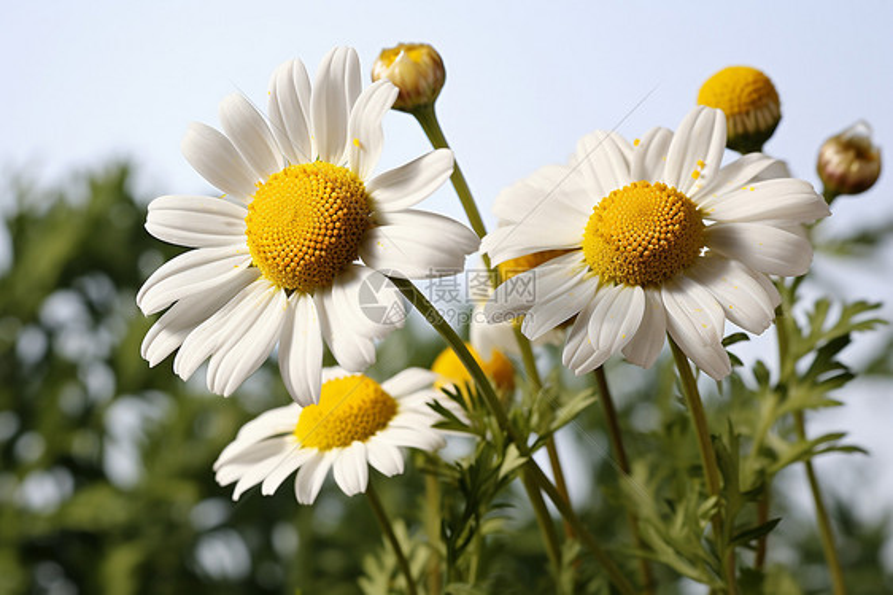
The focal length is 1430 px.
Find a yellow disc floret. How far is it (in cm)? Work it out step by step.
Location: (307, 225)
Edge pixels: (270, 280), (345, 167)
Size in the image = √((345 − 270)² + (280 − 167)²) = 136 px
Actual size ≈ 1.6 cm
Depth = focal length × actual size / size in the image = 1430 × 1.6 / 136 = 16.8 cm
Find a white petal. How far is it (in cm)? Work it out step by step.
Location: (769, 202)
Edge pixels: (701, 206), (823, 201)
Size in the image = √((823 − 701)² + (206 − 201)²) = 122 px
Actual size ≈ 1.5 cm
Depth = focal length × actual size / size in the image = 1430 × 1.5 / 122 = 17.6 cm
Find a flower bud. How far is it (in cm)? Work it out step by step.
Location: (744, 105)
Edge pixels: (723, 69), (765, 142)
Size in the image = √((765 − 723)² + (142 − 69)²) = 84 px
Actual size ≈ 1.2 cm
Depth = focal length × actual size / size in the image = 1430 × 1.2 / 84 = 20.4 cm
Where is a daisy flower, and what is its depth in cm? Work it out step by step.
Location: (296, 233)
Edge pixels: (188, 376), (394, 89)
Size in the image = √((394 − 188)² + (376 − 89)²) = 353 px
Actual size ≈ 4.3 cm
Depth = focal length × actual size / size in the image = 1430 × 4.3 / 353 = 17.4 cm
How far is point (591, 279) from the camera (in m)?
0.176
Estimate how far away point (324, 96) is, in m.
0.175
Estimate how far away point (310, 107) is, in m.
0.176
